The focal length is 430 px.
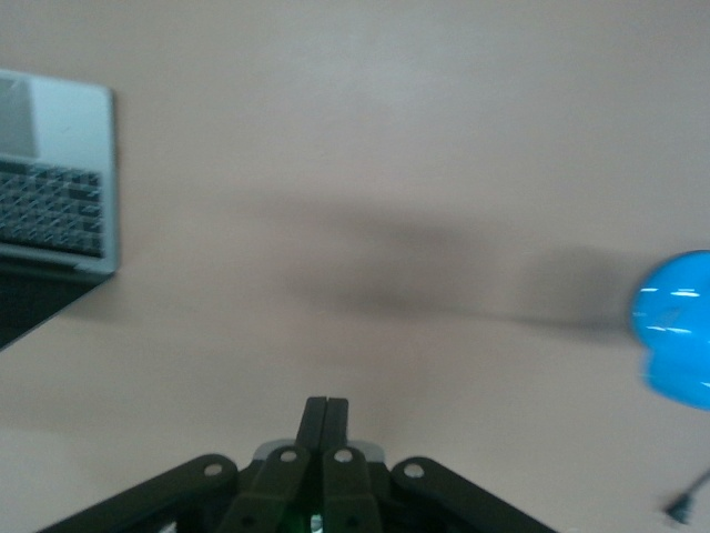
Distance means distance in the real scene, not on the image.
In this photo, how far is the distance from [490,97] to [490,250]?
16.9 cm

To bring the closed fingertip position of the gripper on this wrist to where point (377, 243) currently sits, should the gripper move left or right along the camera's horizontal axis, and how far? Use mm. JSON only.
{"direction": "right", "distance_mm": 34}

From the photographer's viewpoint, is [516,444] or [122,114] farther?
[516,444]

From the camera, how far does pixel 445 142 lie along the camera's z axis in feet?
1.535

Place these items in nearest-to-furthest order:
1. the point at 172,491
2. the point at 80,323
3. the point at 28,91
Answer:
the point at 172,491 < the point at 28,91 < the point at 80,323

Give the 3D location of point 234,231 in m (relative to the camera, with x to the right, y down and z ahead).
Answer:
(-0.145, -0.043, 0.506)

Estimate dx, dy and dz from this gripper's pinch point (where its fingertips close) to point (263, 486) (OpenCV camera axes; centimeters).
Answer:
(-1.2, -0.7, -6.1)

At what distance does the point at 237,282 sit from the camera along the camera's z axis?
52.6 centimetres

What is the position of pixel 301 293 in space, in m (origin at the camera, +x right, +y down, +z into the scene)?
(-0.070, 0.031, 0.529)

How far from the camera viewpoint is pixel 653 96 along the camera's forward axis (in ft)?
1.468

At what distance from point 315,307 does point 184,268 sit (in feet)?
0.544

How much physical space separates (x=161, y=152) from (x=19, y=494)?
0.580 m

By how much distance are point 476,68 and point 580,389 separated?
422 millimetres

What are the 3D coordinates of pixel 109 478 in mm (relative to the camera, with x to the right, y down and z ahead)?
(-369, 312, 631)

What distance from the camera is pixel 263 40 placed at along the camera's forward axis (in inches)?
17.33

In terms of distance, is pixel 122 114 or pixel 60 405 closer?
pixel 122 114

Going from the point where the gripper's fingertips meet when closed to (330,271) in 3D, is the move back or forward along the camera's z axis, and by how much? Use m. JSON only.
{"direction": "forward", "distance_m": 0.355}

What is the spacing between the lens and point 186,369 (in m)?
0.565

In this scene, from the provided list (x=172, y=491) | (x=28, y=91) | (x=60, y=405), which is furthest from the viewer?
(x=60, y=405)

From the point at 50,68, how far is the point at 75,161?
9.7 cm

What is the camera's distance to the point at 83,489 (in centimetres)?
64.0

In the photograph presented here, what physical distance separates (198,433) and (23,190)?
37.5cm

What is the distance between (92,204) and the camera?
48.9 centimetres

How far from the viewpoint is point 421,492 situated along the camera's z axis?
10.1 centimetres

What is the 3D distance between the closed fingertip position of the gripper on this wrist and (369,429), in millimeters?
458

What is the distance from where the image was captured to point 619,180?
0.476m

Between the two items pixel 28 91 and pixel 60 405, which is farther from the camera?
pixel 60 405
